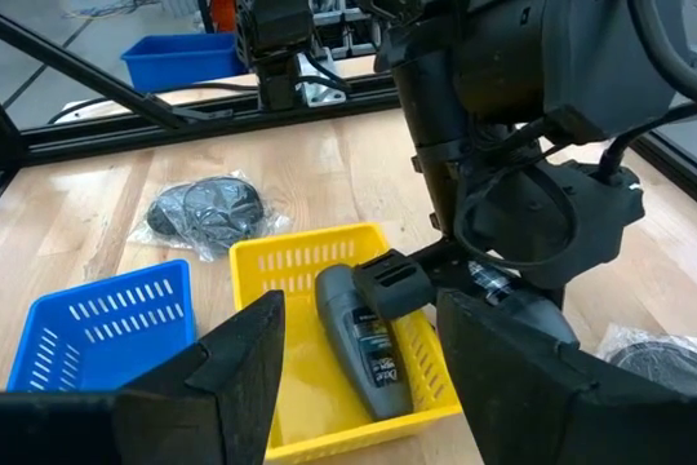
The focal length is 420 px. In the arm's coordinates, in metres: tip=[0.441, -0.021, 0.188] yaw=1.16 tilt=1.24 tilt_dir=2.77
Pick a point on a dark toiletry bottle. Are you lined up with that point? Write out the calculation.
Dark toiletry bottle: pixel (363, 339)
Where the gripper would land if lowered vertically: below the image
Offset right in the image ≈ -0.001 m
Offset up in the image ≈ 0.093 m
Image right, in the arm's axes = (cos(yaw), sin(yaw)) = (cos(1.16), sin(1.16)) = (0.399, 0.917)
Image up, in the arm's axes = (-sin(yaw), cos(yaw)) = (-0.917, 0.399)
Move = offset right × image right + offset up × image up = -0.001 × (0.399, 0.917) + 0.093 × (-0.917, 0.399) = (-0.086, 0.036) m
Goal = tip + move = (0.441, -0.021) + (-0.086, 0.036) = (0.355, 0.015) m
Length of the move = √((-0.086)² + 0.036²) = 0.093 m
Lined up (within 0.02 m)? 0.093 ≥ 0.02, so no
